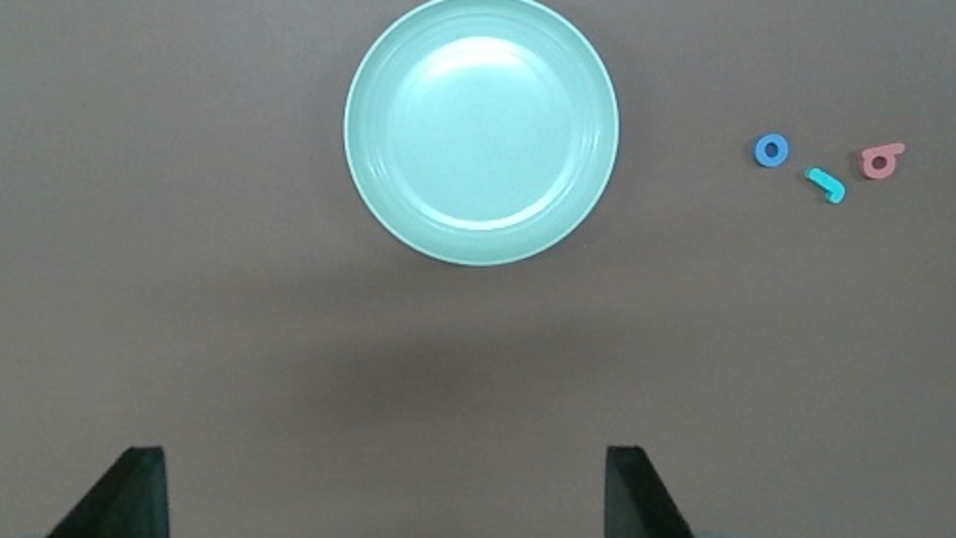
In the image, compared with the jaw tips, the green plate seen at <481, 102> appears higher.
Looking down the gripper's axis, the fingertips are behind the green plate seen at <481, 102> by 39.8 centimeters.
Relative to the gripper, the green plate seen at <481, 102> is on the right.
